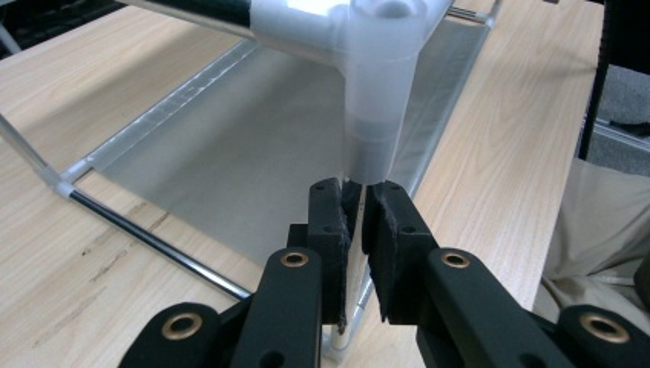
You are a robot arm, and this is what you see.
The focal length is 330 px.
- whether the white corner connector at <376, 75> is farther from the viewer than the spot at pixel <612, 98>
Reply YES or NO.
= NO.
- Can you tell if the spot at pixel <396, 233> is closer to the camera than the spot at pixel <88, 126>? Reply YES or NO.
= YES.
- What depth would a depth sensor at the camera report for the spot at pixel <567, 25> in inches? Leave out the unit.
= 18.4
